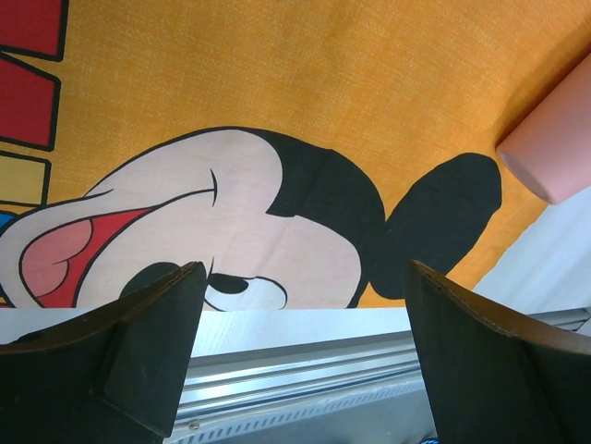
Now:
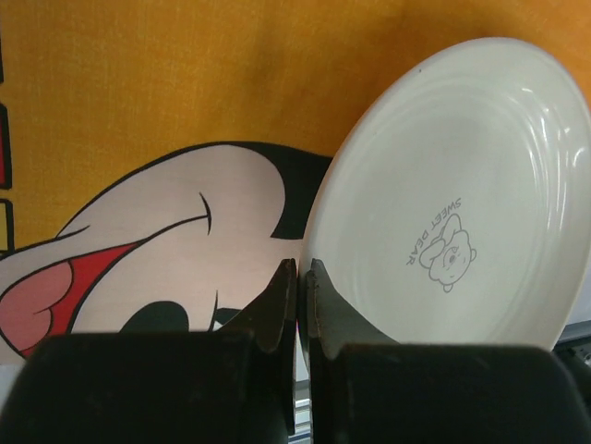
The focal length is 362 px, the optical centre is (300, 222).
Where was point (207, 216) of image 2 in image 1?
[213, 190]
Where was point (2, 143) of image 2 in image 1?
[52, 111]
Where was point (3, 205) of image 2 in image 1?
[43, 165]
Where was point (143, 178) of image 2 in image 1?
[165, 151]
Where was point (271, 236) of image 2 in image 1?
[266, 212]
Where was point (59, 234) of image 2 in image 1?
[86, 194]
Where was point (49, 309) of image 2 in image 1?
[67, 261]
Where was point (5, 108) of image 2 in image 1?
[59, 82]
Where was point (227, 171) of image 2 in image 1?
[236, 152]
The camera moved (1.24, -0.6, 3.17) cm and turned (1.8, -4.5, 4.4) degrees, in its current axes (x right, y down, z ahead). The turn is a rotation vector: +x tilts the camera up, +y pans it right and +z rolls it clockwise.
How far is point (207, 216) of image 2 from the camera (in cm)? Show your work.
Same point in image 1: (213, 190)
Lens distortion: small
Corrected for the turn = (213, 190) rotated by (-1.8, 4.5, -4.4) degrees = (241, 207)
Shift in x = 241 - 207 = 34 px
Pixels from centre = 241 - 300 = -59 px
Depth = (focal length * move right - pixels from centre * move ahead) / shift = (362 * 1.24 - (-59) * 3.17) / 34 = (448.88 - (-187.03)) / 34 = 635.91 / 34 = 18.7 cm
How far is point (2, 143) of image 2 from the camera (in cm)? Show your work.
Same point in image 1: (52, 111)
Lens distortion: small
Corrected for the turn = (52, 111) rotated by (-1.8, 4.5, -4.4) degrees = (87, 146)
Shift in x = 87 - 2 = 85 px
Pixels from centre = 87 - 300 = -213 px
Depth = (focal length * move right - pixels from centre * move ahead) / shift = (362 * 1.24 - (-213) * 3.17) / 85 = (448.88 - (-675.21)) / 85 = 1124.09 / 85 = 13.2 cm
